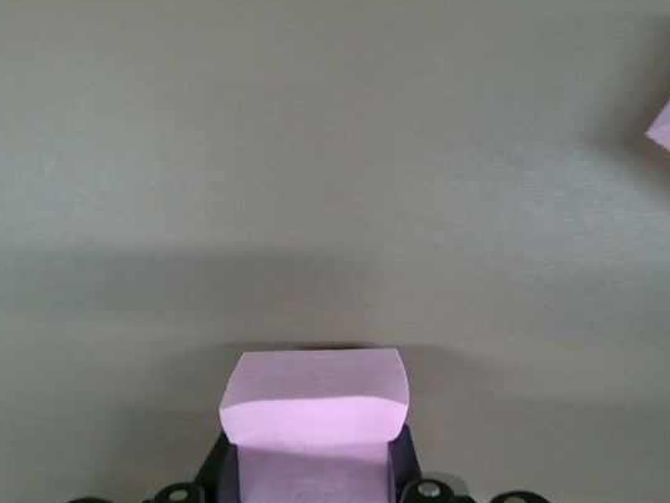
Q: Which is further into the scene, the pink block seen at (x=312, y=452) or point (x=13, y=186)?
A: Point (x=13, y=186)
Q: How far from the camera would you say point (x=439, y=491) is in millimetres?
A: 111 millimetres
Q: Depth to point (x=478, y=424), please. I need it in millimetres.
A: 219 millimetres
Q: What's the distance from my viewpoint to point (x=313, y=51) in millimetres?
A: 222 millimetres
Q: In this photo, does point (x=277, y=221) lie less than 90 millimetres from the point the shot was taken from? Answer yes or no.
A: No
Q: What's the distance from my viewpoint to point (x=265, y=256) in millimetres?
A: 225 millimetres
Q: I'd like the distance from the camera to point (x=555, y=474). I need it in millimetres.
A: 217 millimetres
